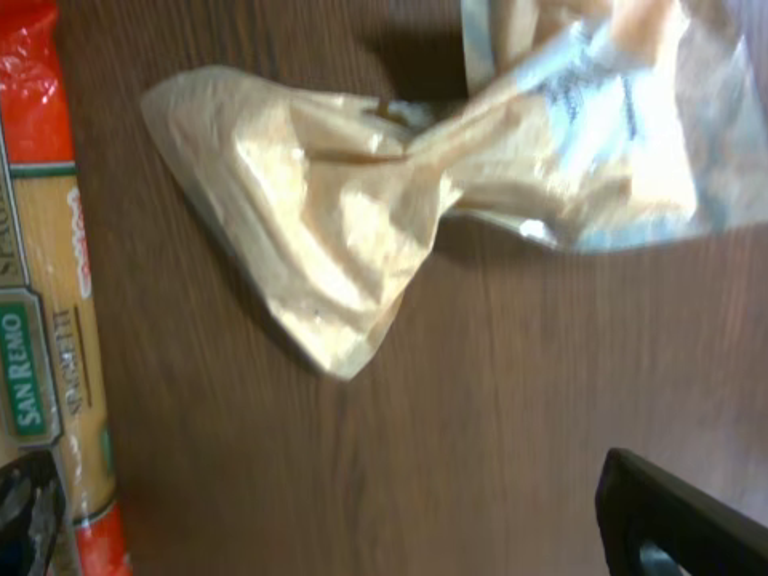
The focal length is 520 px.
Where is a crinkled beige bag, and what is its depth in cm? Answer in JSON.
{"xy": [602, 152], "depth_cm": 16.6}
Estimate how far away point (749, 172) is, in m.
0.168
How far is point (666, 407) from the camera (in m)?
0.257
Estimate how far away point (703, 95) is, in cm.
16.7
